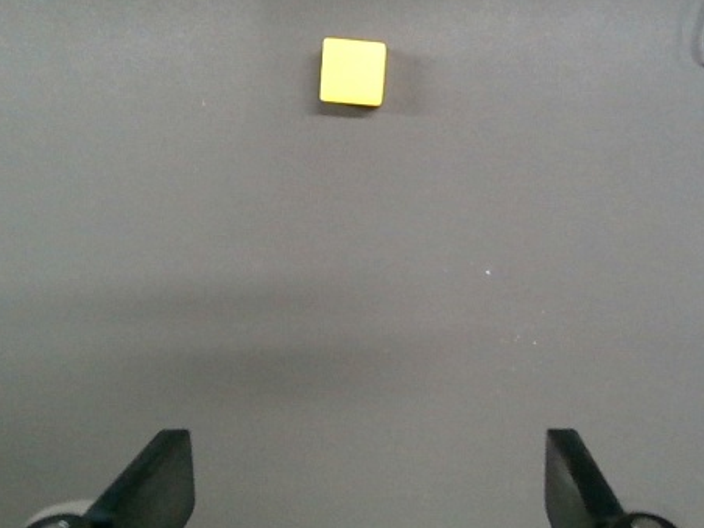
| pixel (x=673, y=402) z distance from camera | 0.588 metres |
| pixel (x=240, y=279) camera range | 0.588 metres |
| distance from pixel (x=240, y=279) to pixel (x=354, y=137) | 0.174 metres |
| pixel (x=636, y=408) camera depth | 0.593 metres |
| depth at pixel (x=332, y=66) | 0.483 metres |
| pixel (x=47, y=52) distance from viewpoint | 0.547 metres |
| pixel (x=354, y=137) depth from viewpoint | 0.546 metres |
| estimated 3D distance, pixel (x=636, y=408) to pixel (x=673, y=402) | 0.038 metres |
